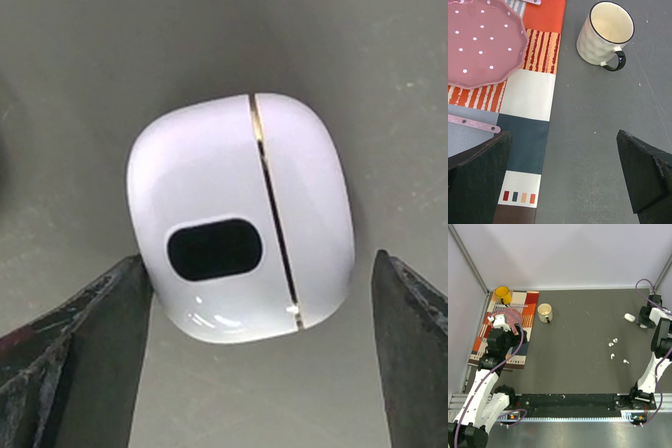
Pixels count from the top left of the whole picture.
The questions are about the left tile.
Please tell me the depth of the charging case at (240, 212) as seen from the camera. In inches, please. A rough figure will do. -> Approximately 5 in.
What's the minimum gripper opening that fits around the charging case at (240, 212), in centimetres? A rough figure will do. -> Approximately 4 cm.
